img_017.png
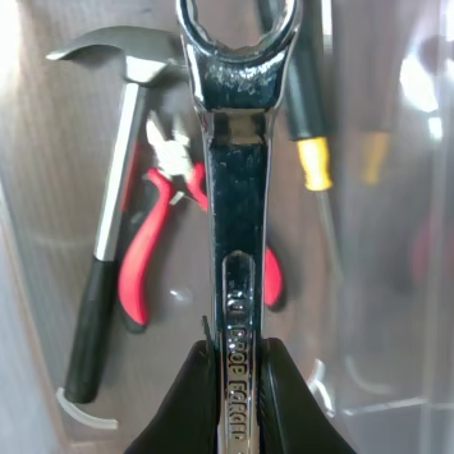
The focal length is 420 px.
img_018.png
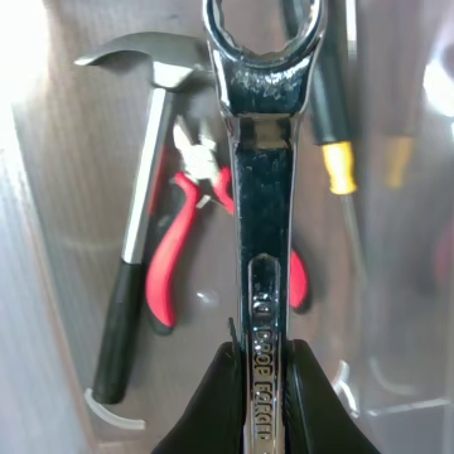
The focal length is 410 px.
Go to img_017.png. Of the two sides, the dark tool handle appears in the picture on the left.
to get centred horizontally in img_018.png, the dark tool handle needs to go right.
